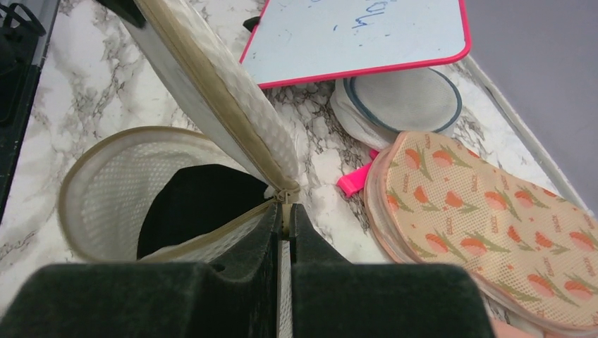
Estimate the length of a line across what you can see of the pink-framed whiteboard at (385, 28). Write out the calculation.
Physical span ≈ 29.7 cm
Opposite edges: (246, 46), (466, 18)
Span in pixels = √((466 - 246)² + (46 - 18)²) = 222 px
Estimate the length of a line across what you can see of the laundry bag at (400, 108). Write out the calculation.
Physical span ≈ 18.3 cm
Opposite edges: (337, 118), (460, 99)
Span in pixels = √((460 - 337)² + (118 - 99)²) = 124 px
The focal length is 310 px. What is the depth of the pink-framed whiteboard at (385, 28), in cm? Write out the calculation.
Depth = focal length · physical span / span in pixels = 310 · 29.7 / 222 = 41.5 cm
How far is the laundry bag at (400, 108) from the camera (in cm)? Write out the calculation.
Depth = focal length · physical span / span in pixels = 310 · 18.3 / 124 = 45.8 cm
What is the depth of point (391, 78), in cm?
47.1
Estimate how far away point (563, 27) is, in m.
0.456
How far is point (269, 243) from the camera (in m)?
0.093
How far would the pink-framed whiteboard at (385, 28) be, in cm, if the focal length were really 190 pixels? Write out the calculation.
Depth = focal length · physical span / span in pixels = 190 · 29.7 / 222 = 25.4 cm
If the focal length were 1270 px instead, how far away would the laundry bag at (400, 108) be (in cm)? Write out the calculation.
Depth = focal length · physical span / span in pixels = 1270 · 18.3 / 124 = 187.4 cm
